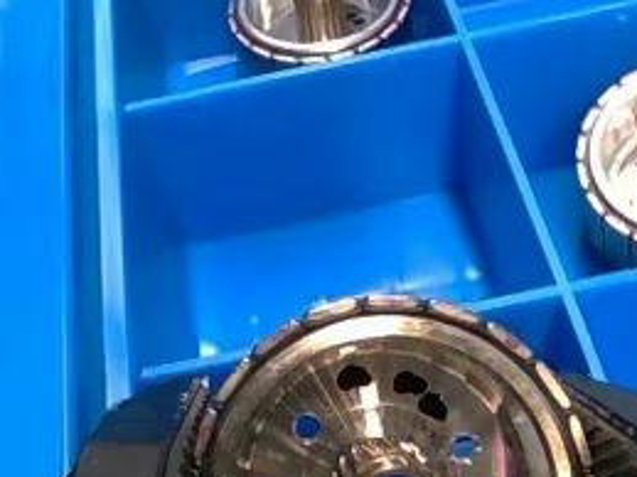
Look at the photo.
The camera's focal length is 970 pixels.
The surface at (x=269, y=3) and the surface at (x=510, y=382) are 12 cm apart.
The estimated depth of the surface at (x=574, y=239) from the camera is 17 cm.
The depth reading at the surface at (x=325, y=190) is 18 cm.
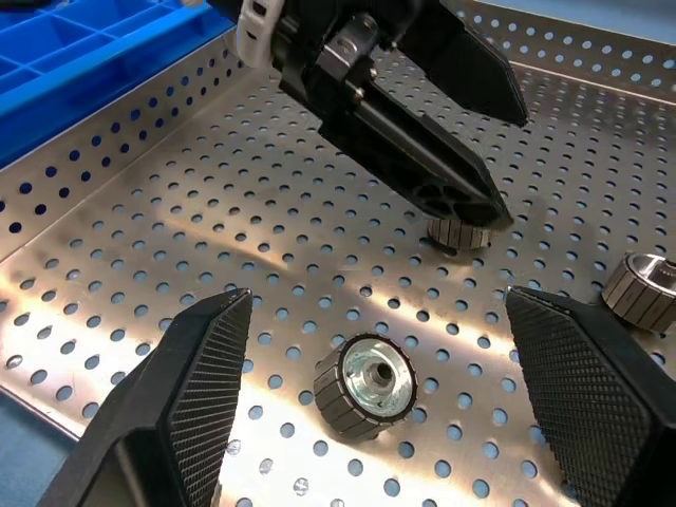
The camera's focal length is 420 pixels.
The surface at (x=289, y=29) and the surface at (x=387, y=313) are 13 cm apart.
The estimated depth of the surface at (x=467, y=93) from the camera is 21 cm.
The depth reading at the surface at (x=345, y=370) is 16 cm.
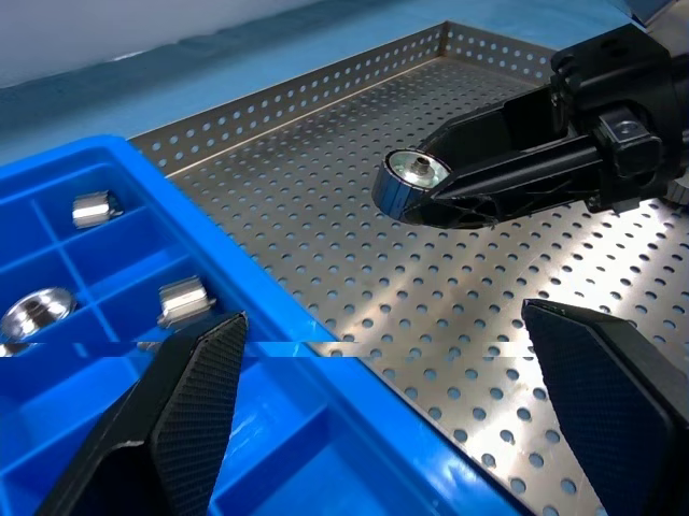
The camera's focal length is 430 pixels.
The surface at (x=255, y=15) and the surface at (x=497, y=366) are 63 cm apart.
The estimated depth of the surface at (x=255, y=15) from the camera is 63 cm.
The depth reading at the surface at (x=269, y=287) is 18 cm.
